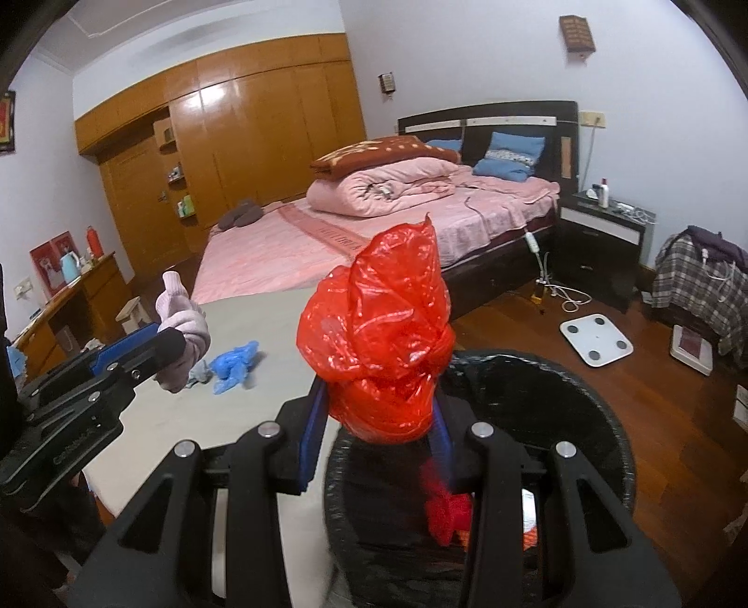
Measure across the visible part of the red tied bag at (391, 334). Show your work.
Actual size: about 5.2 cm
Edge pixels: (302, 354), (447, 323)
Size in pixels = sqrt((447 - 302)^2 + (354 - 323)^2) = 148 px
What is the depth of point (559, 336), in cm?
102.4
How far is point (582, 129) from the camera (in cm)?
106.9
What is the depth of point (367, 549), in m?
0.177
